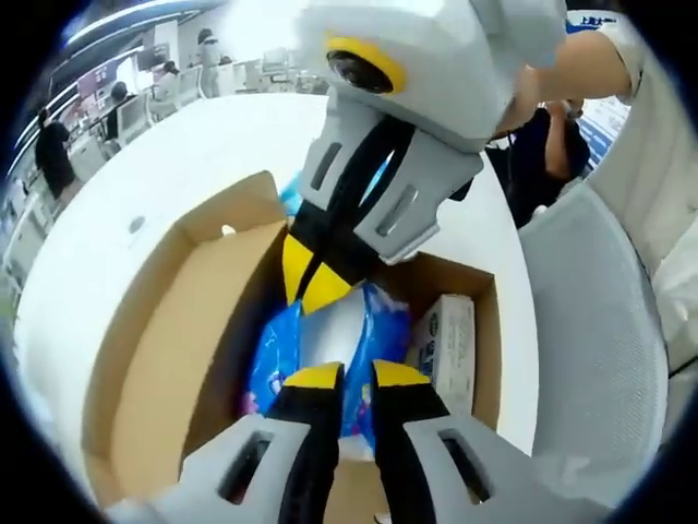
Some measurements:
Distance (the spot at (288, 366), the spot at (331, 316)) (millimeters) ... 43
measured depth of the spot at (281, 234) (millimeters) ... 146
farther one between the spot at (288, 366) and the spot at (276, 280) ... spot at (276, 280)
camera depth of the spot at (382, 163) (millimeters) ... 112
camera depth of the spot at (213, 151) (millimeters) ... 370
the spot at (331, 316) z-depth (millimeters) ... 148
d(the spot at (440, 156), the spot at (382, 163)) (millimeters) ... 36
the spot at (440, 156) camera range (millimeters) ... 85
